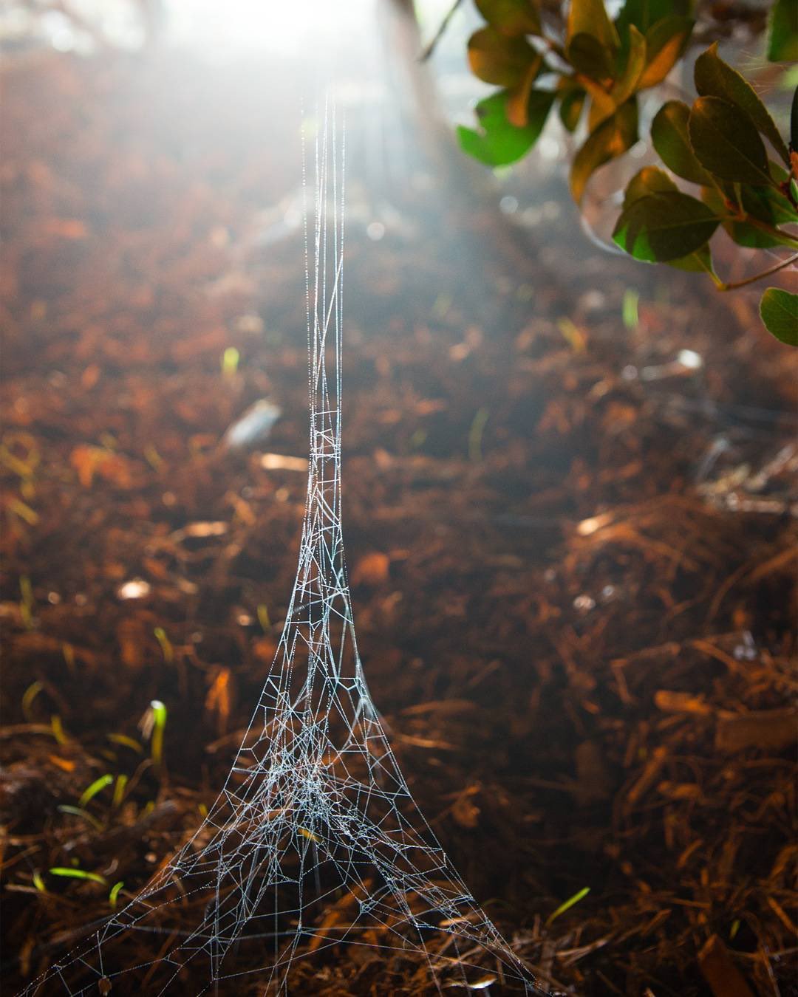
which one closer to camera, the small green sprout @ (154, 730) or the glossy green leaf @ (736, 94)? That's the glossy green leaf.
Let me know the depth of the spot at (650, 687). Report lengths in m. Around 0.367 m.
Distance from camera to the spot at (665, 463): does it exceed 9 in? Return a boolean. true
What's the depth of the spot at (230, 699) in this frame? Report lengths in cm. That's 36.8 cm.
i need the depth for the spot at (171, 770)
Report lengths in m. The camera is 0.348 m from the spot at (171, 770).
